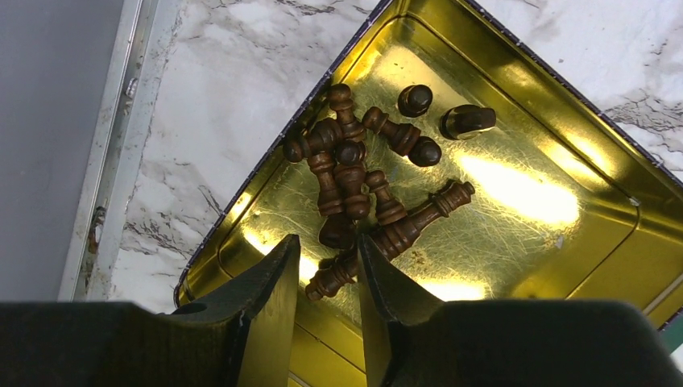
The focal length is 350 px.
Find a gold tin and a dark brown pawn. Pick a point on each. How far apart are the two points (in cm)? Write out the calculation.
Gold tin: at (565, 231), depth ≈ 18.7 cm
Dark brown pawn: at (390, 210), depth ≈ 17.4 cm
Gap across the image ≈ 9.7 cm
Depth gap = 18.7 - 17.4 = 1.3 cm
Total distance = sqrt(gap across the image^2 + depth gap^2) = sqrt(9.7^2 + 1.3^2) = 9.8 cm
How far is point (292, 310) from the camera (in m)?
0.12
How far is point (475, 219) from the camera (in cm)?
18.9
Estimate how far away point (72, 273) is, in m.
0.23
